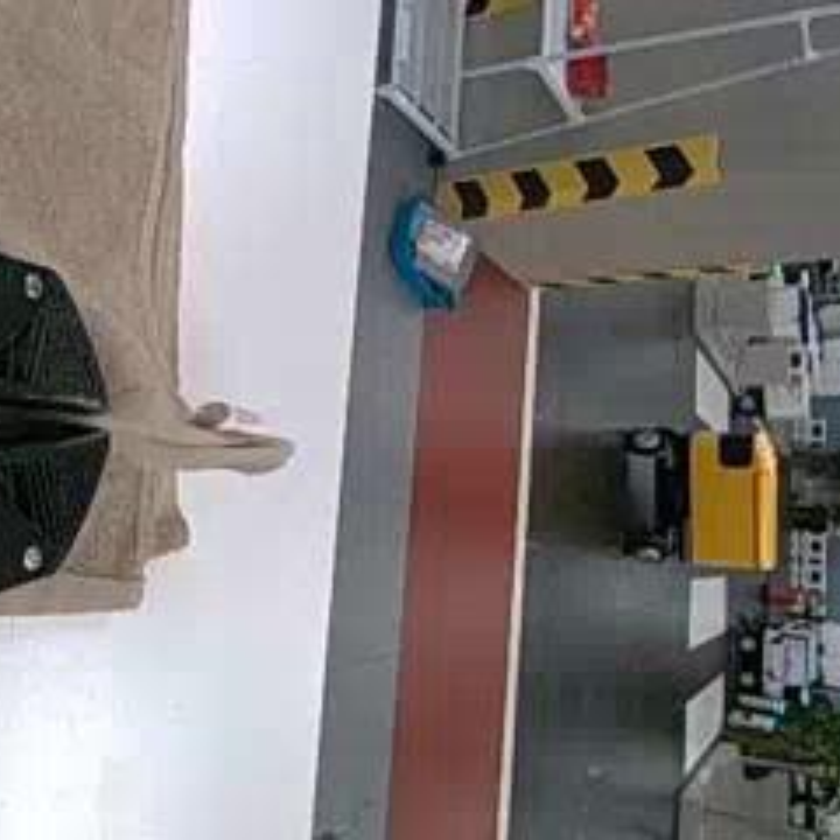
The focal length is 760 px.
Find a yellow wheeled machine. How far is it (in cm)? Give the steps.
Pixel: (701, 474)
Opposite edges: (703, 432), (703, 565)
Size in the image = 565 − 432 = 133 px
Physical size ≈ 70.4 cm
Distance = focal length × physical size ÷ size in the image = 760 × 70.4 ÷ 133 = 402.3 cm
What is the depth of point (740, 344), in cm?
694.7
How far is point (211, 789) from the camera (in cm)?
39.6
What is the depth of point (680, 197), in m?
2.062
